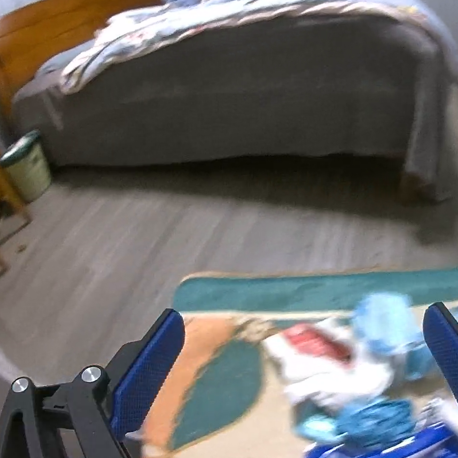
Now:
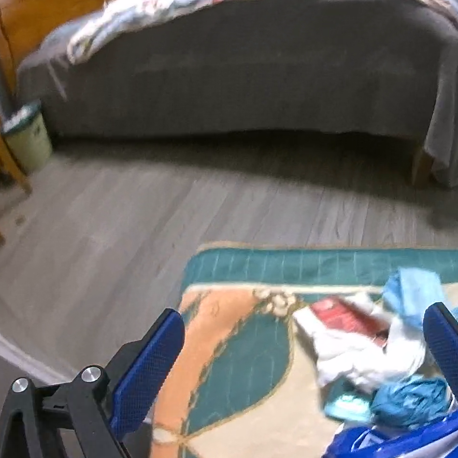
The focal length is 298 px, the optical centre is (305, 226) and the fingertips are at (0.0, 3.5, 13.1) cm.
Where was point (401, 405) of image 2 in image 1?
[360, 426]
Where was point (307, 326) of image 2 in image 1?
[278, 351]
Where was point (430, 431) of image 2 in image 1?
[395, 450]
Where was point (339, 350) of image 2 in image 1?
[307, 373]
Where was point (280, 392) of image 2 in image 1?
[255, 412]
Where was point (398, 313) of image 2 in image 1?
[366, 337]
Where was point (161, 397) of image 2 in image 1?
[150, 413]
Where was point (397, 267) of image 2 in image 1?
[368, 292]
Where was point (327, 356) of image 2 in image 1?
[297, 379]
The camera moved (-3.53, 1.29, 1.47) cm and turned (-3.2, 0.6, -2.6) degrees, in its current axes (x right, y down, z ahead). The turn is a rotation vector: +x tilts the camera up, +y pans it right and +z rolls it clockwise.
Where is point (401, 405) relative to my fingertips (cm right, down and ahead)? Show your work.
In image 1: (360, 426)
Lens distortion: too large to triangulate
Depth ~ 17.6 cm
Right of the camera ~ 6.8 cm
Down from the camera ~ 12.7 cm
Offset = (right, down, depth) - fingertips = (6.8, 12.7, 17.6) - (0.0, 3.5, 13.1) = (6.8, 9.2, 4.5) cm
Between the fingers? no
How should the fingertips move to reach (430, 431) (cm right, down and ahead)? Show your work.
In image 1: (395, 450)
Lens distortion: too large to triangulate
Depth ~ 16.6 cm
Right of the camera ~ 9.2 cm
Down from the camera ~ 15.0 cm
Offset = (right, down, depth) - fingertips = (9.2, 15.0, 16.6) - (0.0, 3.5, 13.1) = (9.2, 11.5, 3.5) cm
Between the fingers? no
